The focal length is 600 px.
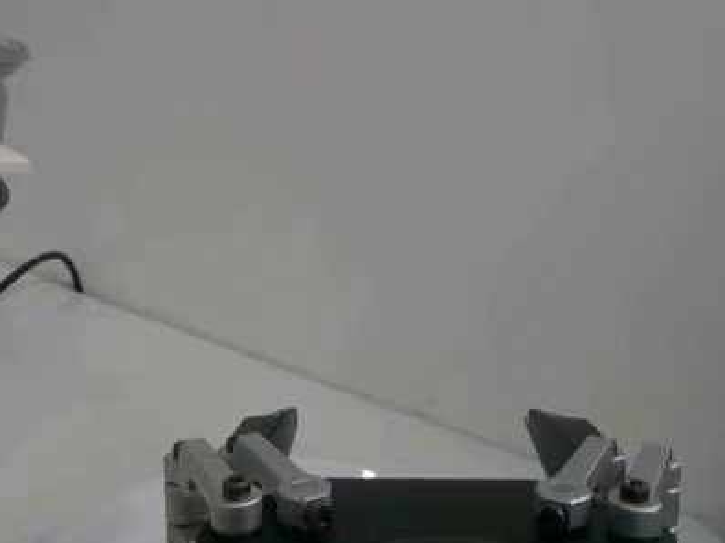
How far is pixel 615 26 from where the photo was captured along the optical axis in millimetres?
438

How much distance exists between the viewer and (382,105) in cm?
49.7

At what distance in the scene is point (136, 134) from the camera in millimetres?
560

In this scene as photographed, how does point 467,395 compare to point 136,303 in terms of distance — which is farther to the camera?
point 136,303

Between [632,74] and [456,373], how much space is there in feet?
0.906

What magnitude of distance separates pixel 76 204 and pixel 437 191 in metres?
0.351

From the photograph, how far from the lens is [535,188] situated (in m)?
0.475

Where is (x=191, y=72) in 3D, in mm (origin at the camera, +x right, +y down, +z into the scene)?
(-150, -176, 538)

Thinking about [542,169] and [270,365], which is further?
[270,365]

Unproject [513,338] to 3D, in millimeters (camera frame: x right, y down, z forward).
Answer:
(127, 56, 501)

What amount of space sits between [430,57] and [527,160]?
0.371 feet

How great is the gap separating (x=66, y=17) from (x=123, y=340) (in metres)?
0.301

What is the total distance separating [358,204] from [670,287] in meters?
0.261

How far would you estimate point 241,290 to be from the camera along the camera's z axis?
0.559 metres

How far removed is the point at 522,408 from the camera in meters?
0.510

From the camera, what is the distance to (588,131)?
0.456 m

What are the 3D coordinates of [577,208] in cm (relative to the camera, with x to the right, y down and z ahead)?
(17.0, -5.0, 46.9)

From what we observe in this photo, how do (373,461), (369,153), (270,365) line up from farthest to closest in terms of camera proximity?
(270,365) → (369,153) → (373,461)

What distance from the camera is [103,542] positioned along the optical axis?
293 millimetres

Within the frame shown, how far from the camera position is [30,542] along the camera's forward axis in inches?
11.96

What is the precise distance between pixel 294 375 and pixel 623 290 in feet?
0.964

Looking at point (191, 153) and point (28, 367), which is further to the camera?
point (191, 153)

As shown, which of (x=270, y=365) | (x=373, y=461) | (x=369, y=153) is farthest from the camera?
(x=270, y=365)
